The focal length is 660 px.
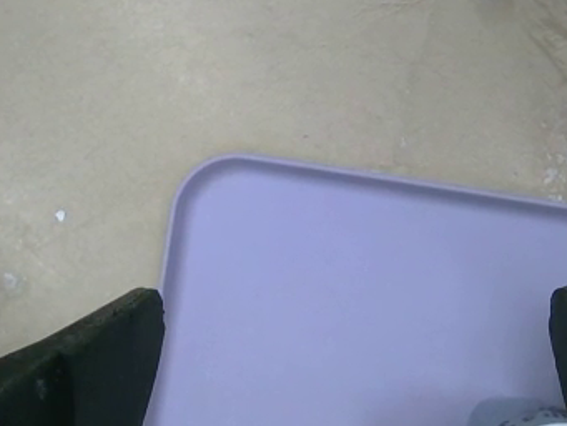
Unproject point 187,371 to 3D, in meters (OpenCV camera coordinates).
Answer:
(-0.051, 0.085, 0.357)

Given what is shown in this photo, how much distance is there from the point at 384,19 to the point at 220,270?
16.4 centimetres

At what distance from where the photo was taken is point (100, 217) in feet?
1.204

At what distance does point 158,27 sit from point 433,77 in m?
0.152

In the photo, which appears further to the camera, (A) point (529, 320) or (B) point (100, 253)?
(B) point (100, 253)

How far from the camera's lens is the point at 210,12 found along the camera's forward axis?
1.200 feet

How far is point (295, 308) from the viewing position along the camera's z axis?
1.162ft

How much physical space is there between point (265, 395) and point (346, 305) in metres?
0.065

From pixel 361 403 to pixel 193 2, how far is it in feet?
0.776

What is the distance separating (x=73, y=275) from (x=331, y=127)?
161 mm

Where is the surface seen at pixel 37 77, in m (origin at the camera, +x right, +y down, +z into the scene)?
(-0.132, -0.073, 0.372)

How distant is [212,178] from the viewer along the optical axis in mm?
360

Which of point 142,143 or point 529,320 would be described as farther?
point 142,143

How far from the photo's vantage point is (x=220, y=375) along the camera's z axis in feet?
1.168

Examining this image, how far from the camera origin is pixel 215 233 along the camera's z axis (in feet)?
1.177

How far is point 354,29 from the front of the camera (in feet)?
1.179

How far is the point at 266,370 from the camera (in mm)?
354

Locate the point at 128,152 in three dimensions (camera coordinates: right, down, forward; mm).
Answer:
(-83, -33, 367)

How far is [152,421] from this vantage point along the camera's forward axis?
358 mm

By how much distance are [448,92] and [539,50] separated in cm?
5.7
